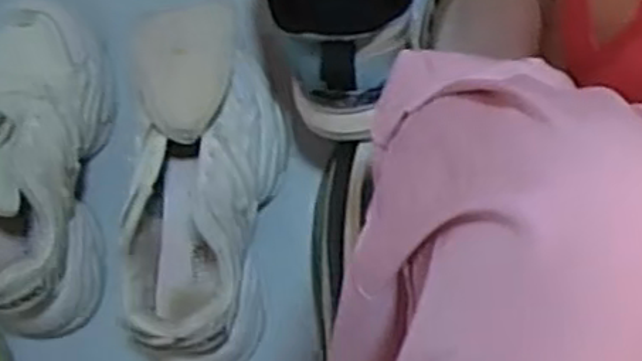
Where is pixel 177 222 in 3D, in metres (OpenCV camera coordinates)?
(-0.107, 0.032, 0.668)

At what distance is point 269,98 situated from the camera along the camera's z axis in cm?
68.2

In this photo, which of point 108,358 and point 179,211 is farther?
point 108,358

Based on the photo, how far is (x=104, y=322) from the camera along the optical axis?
0.72m

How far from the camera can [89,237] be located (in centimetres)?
68.5

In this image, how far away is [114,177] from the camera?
712 mm

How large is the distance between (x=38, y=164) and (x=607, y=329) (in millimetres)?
482

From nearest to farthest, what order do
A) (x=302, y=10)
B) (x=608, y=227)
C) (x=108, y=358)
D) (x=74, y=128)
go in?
(x=608, y=227), (x=302, y=10), (x=74, y=128), (x=108, y=358)

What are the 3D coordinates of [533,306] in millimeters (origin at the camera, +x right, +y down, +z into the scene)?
(55, 33, 232)

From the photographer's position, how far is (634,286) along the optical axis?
227 millimetres

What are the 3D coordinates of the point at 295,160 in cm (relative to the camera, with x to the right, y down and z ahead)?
(-2.0, -1.5, 70.0)

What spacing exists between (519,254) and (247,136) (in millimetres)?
431

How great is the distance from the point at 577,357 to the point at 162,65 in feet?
1.48

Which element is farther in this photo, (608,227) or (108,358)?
(108,358)

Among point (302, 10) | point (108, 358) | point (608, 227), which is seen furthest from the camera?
point (108, 358)

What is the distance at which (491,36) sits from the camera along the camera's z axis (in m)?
0.61

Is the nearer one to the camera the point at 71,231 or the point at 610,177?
the point at 610,177

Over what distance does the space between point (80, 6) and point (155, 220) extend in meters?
0.31

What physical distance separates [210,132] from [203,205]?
5.5 centimetres

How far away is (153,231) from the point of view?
645 millimetres

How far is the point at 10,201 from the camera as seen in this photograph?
2.104 ft

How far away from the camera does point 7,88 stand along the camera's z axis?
64.8cm

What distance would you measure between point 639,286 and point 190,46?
0.46 metres
